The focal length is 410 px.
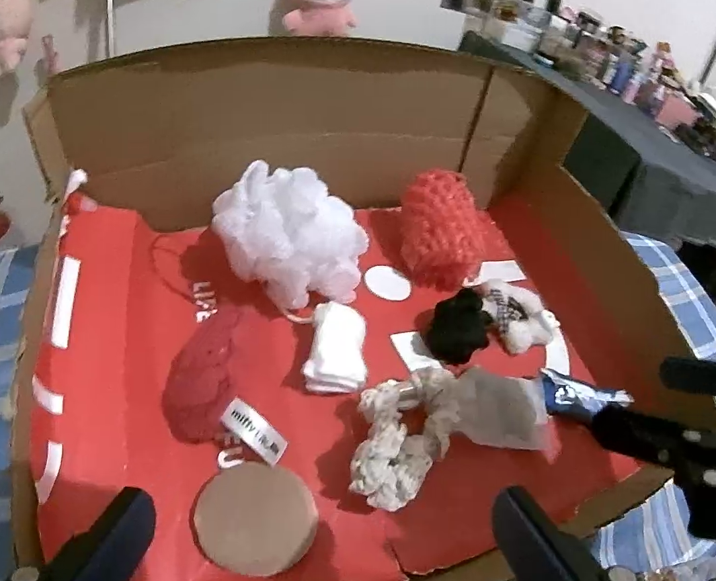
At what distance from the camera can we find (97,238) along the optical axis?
219 mm

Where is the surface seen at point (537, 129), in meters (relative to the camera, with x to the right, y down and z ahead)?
(0.149, -0.140, 0.304)

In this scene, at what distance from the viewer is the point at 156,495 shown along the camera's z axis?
0.511 feet

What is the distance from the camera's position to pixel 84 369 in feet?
0.55

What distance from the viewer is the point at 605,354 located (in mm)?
261

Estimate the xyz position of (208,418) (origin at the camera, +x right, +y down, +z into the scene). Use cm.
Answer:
(-6.7, 5.6, 16.9)

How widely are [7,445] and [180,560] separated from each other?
0.414 feet

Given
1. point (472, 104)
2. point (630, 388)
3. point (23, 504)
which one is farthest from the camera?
point (472, 104)

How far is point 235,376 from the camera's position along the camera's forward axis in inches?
6.99

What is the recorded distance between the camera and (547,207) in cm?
32.0

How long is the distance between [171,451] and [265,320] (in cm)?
9.4

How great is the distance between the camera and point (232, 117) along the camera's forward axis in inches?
9.15

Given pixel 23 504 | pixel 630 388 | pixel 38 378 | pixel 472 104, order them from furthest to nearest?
1. pixel 472 104
2. pixel 630 388
3. pixel 38 378
4. pixel 23 504

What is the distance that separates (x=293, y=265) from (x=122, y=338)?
0.327 ft

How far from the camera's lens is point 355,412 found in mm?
209

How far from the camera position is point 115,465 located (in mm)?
150

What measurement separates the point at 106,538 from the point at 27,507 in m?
0.07

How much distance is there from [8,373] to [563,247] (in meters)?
0.41

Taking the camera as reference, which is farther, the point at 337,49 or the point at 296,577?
the point at 337,49

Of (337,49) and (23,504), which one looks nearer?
(23,504)

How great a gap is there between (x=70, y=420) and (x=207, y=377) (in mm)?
71

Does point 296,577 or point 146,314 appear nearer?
point 296,577

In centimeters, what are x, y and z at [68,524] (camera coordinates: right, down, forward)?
(-11.9, 9.0, 11.7)
